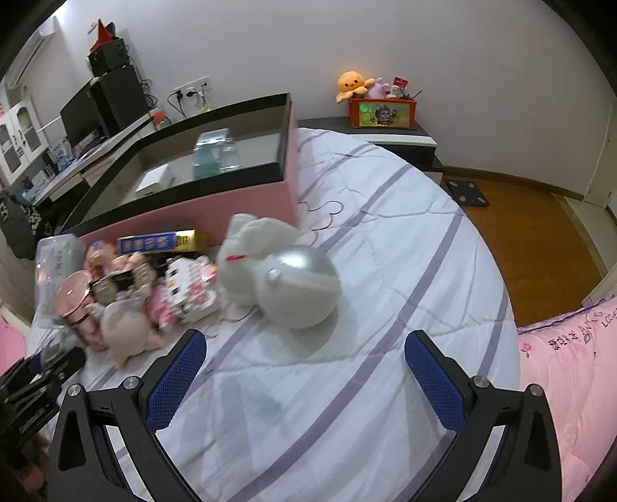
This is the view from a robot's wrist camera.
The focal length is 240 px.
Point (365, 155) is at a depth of 23.1 centimetres.
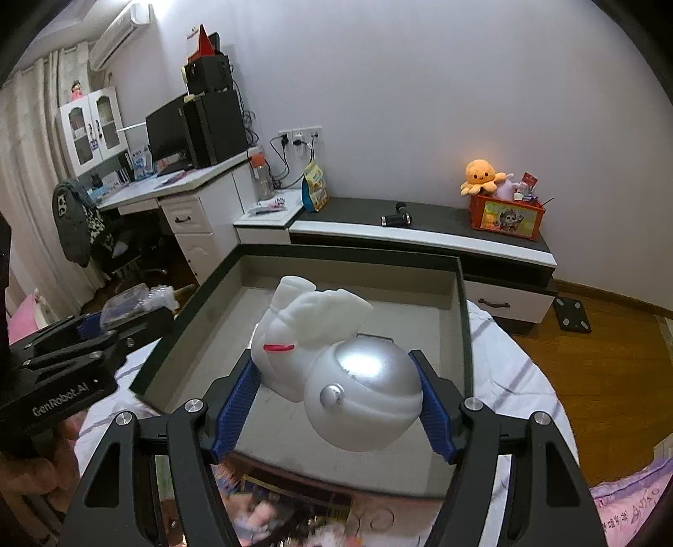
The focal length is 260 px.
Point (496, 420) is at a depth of 6.0 centimetres.
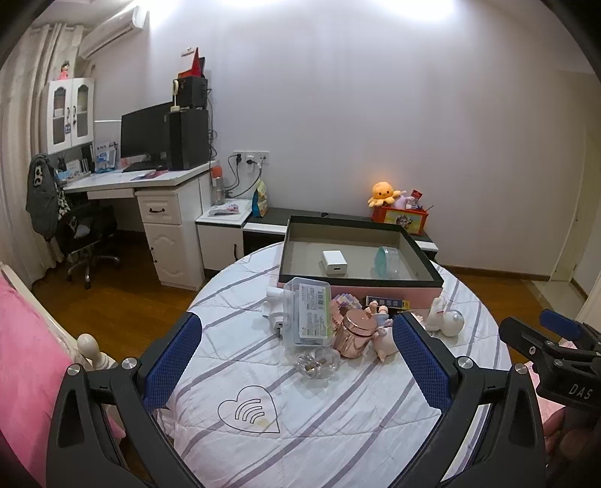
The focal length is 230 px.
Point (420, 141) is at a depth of 127.3 centimetres.
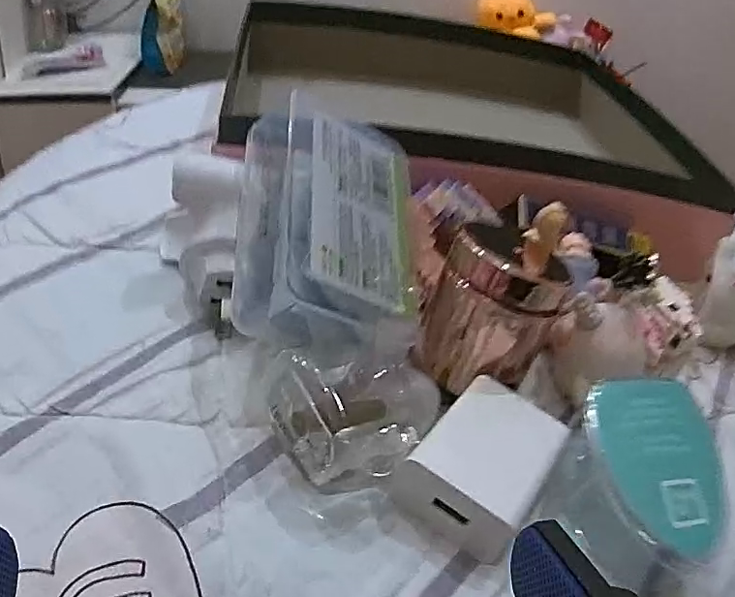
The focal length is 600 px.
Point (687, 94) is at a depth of 148.4 centimetres.
